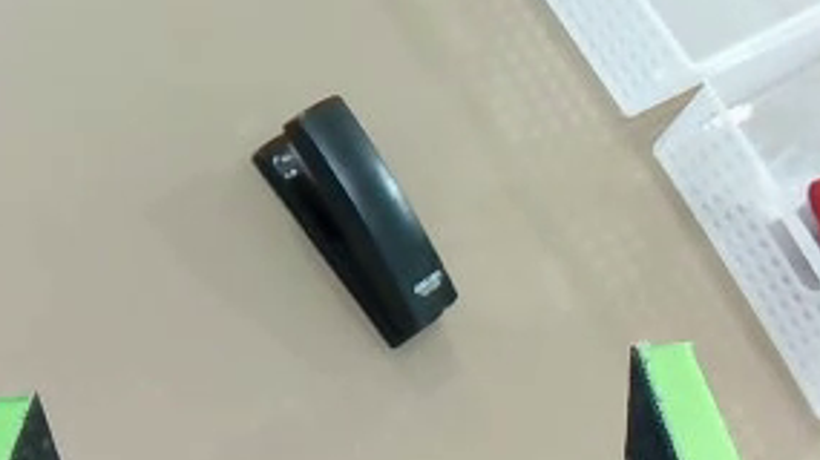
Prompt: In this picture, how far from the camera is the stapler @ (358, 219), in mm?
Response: 465 mm.

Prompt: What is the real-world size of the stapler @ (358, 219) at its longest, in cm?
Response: 11.2 cm.

